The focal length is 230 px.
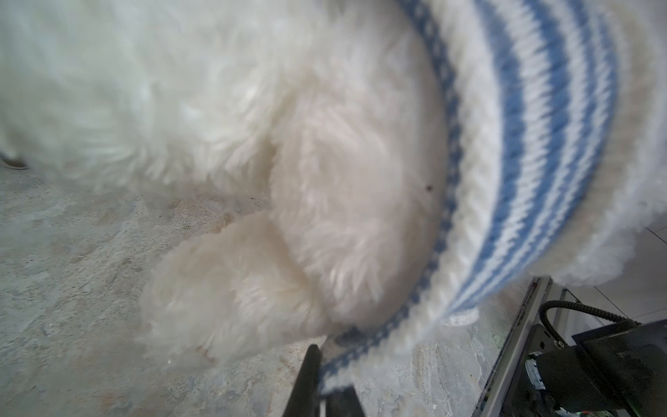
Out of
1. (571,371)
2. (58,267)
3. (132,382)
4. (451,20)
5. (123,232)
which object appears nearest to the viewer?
(451,20)

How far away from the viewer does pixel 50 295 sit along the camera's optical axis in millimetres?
183

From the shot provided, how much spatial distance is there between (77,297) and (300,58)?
25.6 centimetres

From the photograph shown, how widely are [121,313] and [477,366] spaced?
405 millimetres

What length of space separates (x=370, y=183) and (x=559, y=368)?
0.43m

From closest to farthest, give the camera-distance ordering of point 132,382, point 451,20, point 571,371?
point 451,20, point 132,382, point 571,371

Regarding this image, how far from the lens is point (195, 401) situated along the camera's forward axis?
18.1 centimetres

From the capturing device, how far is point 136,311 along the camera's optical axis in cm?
19.9

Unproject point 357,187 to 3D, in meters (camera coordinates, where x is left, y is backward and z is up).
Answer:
(-0.008, -0.052, 0.007)

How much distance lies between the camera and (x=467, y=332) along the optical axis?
335 millimetres

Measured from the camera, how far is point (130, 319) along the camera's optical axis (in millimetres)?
194

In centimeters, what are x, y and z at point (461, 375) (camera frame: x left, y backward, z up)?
(-17.4, -29.0, -17.8)

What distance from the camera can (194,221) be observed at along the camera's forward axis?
26.8 centimetres

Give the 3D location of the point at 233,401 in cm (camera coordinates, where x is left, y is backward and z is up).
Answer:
(7.1, -18.9, -13.6)

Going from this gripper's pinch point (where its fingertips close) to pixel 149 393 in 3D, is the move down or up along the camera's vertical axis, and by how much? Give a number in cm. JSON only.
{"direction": "down", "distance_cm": 6.9}

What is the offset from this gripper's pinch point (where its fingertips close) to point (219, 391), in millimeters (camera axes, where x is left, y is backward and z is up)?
(82, -96, -78)

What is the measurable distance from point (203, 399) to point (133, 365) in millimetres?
59

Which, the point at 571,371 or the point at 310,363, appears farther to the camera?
the point at 571,371

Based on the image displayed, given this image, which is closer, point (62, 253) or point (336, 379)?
point (336, 379)

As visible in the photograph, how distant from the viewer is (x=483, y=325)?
356mm

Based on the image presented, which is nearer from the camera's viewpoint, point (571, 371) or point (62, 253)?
point (62, 253)

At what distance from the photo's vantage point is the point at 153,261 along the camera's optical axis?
22.6cm

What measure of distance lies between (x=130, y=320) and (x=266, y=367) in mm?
121

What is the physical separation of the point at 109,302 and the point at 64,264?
0.165 ft

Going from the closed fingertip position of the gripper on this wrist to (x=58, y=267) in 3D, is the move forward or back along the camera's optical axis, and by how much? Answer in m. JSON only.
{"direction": "forward", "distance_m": 0.102}

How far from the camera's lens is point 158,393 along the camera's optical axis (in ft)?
0.57

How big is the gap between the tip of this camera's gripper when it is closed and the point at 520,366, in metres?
0.38
